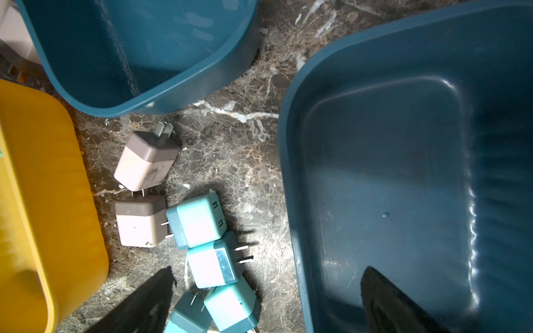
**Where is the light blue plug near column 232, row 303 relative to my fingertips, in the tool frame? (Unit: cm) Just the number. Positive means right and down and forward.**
[-3, 10, 4]

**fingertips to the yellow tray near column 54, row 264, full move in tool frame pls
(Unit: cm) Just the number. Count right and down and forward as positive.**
[-19, 5, 5]

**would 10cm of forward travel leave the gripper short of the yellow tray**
No

